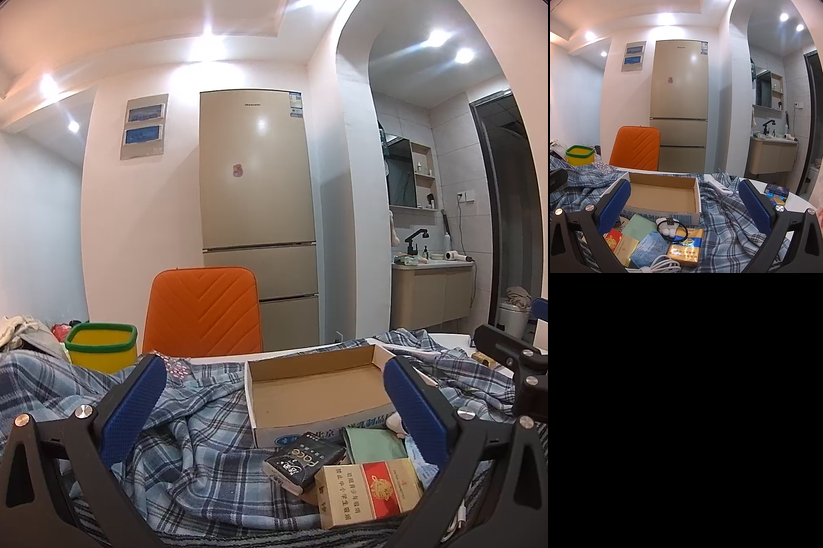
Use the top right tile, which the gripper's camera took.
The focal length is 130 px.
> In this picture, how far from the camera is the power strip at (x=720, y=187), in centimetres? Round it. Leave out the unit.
37
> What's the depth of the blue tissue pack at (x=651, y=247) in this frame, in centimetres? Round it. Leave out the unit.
14
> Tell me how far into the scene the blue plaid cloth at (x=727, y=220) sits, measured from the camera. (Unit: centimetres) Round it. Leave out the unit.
25
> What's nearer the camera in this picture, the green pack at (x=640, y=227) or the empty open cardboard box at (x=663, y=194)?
green pack
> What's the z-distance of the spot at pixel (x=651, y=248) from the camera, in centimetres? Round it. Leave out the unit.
14
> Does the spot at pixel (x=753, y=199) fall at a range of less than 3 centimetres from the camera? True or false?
false
